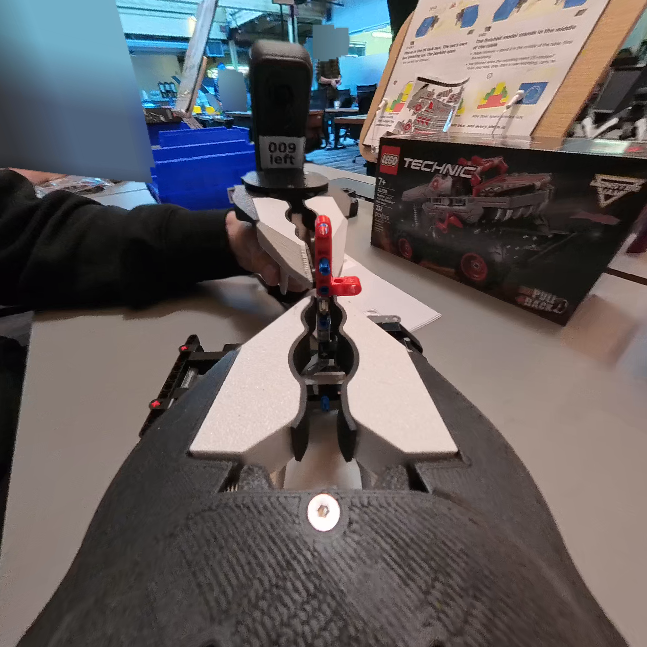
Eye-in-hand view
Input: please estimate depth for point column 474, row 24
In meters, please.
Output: Around 0.381 meters
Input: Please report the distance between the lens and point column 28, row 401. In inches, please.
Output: Around 8.5 inches
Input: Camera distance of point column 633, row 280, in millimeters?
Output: Around 326 millimeters
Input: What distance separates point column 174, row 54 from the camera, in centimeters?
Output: Around 465.3 centimeters
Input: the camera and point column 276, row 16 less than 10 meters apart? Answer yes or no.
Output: Yes
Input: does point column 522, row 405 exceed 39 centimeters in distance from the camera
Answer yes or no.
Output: No
